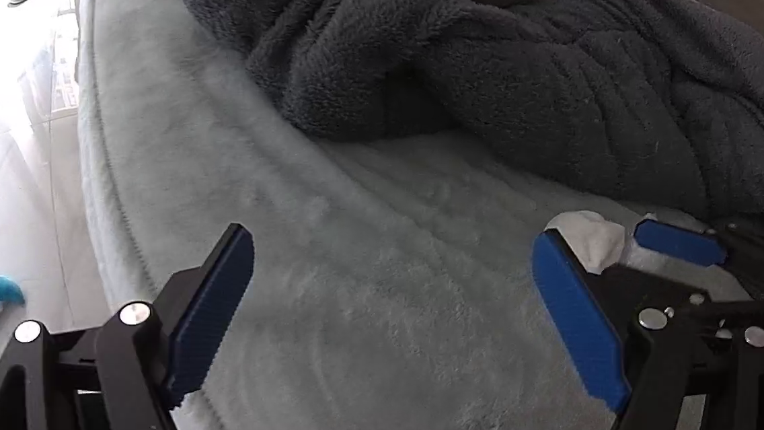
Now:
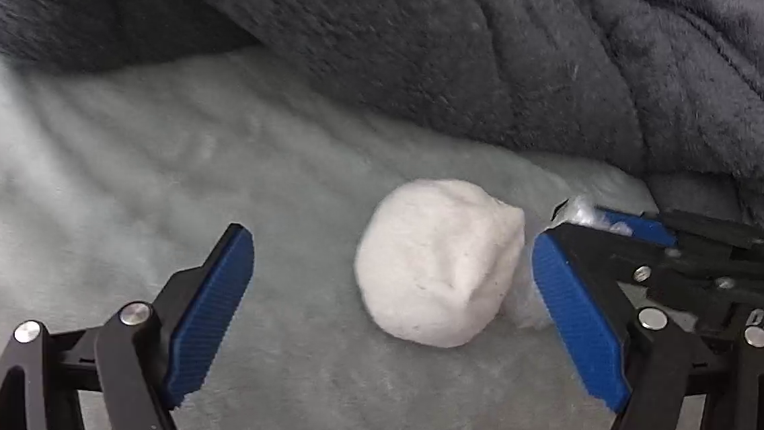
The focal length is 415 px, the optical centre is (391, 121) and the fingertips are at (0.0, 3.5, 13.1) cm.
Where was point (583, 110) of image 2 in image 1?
[663, 172]
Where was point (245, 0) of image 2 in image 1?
[480, 108]
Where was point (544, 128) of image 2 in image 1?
[637, 185]
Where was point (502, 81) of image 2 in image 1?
[611, 154]
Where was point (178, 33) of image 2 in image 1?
[415, 120]
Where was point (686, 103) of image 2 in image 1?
[734, 163]
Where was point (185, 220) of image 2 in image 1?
[446, 230]
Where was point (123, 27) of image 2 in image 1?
[387, 114]
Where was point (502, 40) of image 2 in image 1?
[611, 127]
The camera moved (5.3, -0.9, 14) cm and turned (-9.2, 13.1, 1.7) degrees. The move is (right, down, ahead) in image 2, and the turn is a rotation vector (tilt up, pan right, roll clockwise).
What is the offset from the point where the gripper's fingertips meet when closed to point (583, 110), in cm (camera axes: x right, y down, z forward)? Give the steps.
In image 1: (663, 172)
Lens distortion: too large to triangulate
Depth by eye ~ 26.1 cm
Right of the camera ~ 13.1 cm
Down from the camera ~ -0.7 cm
Offset = (right, down, depth) - fingertips = (13.1, -0.7, 26.1) - (0.0, 3.5, 13.1) = (13.1, -4.2, 13.0) cm
Is that point where the fingertips would close? no
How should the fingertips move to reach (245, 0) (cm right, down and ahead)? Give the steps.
In image 1: (480, 108)
Lens distortion: too large to triangulate
Depth by eye ~ 15.5 cm
Right of the camera ~ -5.9 cm
Down from the camera ~ -4.9 cm
Offset = (right, down, depth) - fingertips = (-5.9, -4.9, 15.5) - (0.0, 3.5, 13.1) = (-5.9, -8.4, 2.4) cm
Is that point where the fingertips would close? no
